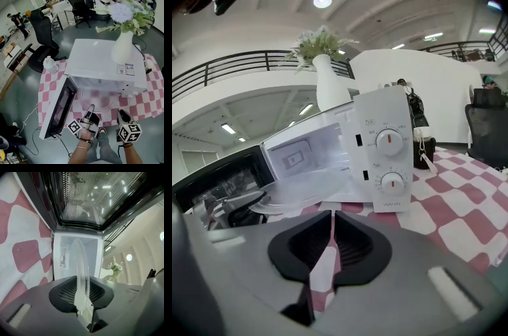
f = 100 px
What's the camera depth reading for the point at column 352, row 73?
2738mm
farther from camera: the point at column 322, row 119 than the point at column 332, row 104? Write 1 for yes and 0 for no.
0
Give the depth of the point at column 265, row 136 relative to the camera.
4151mm
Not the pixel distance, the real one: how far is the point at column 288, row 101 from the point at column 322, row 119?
3585mm
